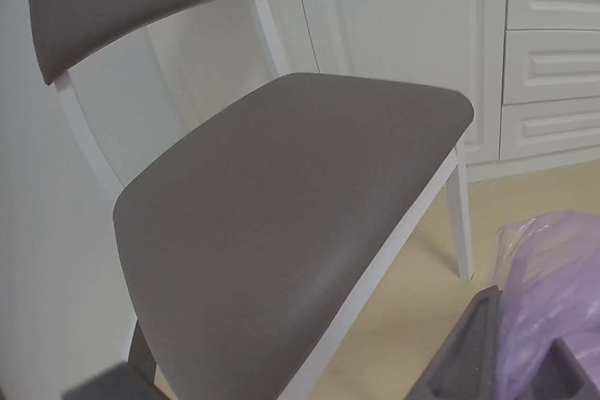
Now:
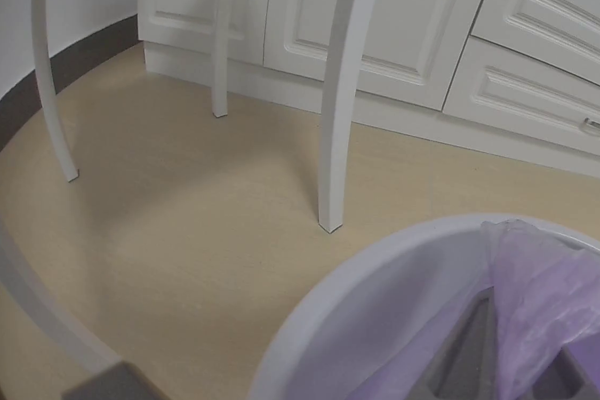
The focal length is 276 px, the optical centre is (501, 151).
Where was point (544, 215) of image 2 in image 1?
[596, 208]
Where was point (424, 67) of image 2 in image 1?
[477, 137]
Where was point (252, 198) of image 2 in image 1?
[409, 280]
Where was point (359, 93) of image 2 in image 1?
hidden
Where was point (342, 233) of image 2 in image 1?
[476, 277]
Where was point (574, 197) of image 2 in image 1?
out of view
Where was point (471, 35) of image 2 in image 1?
[503, 104]
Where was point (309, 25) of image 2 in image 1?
hidden
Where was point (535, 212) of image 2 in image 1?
[590, 208]
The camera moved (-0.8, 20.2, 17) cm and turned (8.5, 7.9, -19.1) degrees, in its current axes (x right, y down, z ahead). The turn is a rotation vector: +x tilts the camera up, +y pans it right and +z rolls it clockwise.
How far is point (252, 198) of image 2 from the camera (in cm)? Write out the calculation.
Match in image 1: (409, 280)
Lens distortion: too large to triangulate
Estimated depth ≈ 31.9 cm
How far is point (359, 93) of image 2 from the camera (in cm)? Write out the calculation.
Match in image 1: hidden, so can't triangulate
Estimated depth ≈ 54.2 cm
